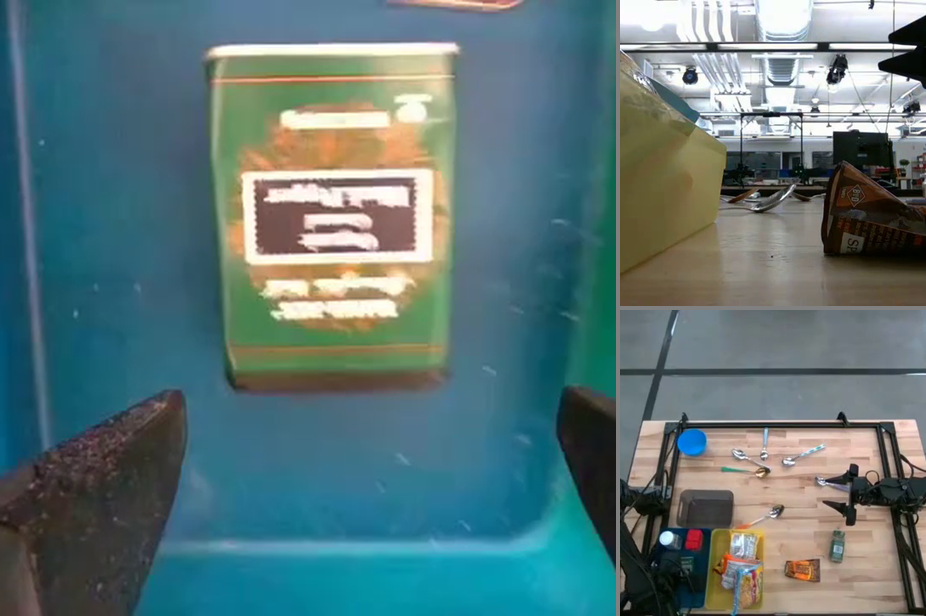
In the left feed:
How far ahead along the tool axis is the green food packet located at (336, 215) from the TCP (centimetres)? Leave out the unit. 3.9
